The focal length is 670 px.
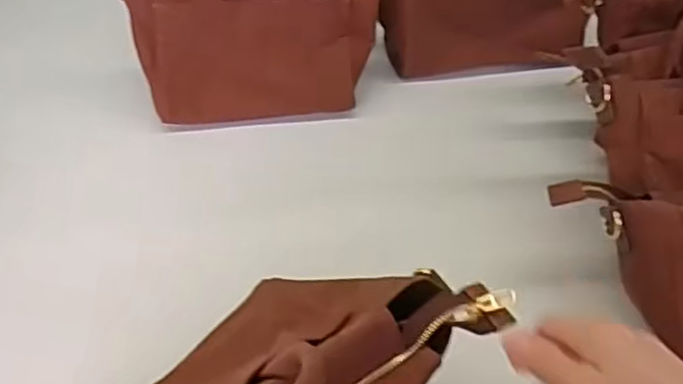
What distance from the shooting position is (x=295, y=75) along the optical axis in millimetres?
811

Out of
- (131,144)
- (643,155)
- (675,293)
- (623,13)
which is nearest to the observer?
(675,293)

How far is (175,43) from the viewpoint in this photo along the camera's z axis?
780 millimetres

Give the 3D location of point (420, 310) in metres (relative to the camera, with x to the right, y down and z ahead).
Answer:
(0.048, 0.075, 0.435)

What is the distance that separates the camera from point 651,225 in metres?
0.55

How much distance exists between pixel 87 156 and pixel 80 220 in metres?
0.10

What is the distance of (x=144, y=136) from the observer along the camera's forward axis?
3.179 feet

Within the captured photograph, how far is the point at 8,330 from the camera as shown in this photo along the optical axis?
2.548 feet

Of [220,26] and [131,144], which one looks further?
[131,144]

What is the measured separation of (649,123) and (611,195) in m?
0.12

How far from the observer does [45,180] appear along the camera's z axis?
890 mm

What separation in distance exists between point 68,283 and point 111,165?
0.18m

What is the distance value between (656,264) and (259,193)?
466mm

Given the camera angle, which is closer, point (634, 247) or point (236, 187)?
point (634, 247)

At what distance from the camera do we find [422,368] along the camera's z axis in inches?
16.66

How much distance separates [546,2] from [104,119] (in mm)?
623

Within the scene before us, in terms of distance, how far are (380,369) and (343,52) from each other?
0.48 meters

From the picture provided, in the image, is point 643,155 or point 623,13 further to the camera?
point 623,13

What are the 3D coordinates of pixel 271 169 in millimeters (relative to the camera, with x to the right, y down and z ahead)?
(-91, -29, 854)

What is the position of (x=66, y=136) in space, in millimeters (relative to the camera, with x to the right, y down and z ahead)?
(-396, -80, 927)

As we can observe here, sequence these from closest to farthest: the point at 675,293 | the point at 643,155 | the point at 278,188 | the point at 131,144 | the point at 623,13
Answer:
the point at 675,293 → the point at 643,155 → the point at 623,13 → the point at 278,188 → the point at 131,144

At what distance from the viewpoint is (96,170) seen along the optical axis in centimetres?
92.7

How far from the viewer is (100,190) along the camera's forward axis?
92.1 centimetres
